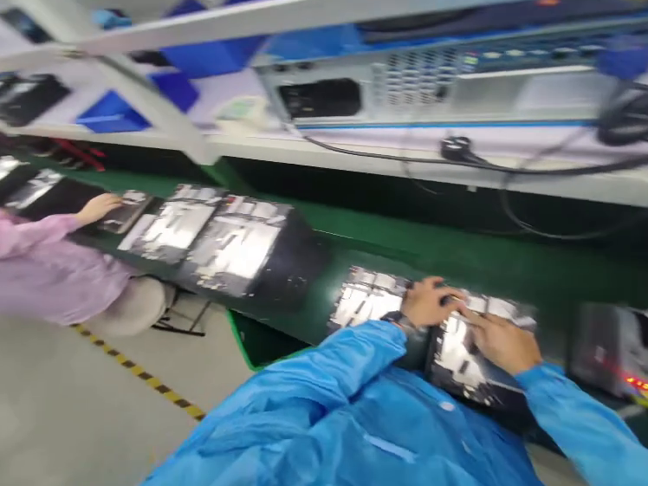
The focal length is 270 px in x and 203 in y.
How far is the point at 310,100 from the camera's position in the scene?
41.6 cm

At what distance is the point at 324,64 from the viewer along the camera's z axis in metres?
0.34

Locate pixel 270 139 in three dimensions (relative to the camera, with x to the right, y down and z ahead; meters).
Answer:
(-0.093, -0.235, 0.440)

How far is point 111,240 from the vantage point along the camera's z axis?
1.03m

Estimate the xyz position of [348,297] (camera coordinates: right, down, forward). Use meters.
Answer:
(0.058, 0.184, 0.730)

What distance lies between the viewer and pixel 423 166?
38.3cm

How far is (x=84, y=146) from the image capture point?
838 mm

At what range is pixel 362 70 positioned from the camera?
1.111 ft

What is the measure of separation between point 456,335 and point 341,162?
0.50 m

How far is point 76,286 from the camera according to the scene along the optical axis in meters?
0.94

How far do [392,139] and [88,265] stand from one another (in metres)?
1.19

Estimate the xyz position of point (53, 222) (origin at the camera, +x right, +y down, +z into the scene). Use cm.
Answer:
(-82.4, -8.1, 73.6)

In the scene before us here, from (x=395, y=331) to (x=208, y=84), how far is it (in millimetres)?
818

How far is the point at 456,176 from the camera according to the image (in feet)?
1.24

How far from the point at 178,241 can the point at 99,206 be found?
0.54m

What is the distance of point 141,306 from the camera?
117.5cm

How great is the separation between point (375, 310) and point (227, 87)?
80.0 cm
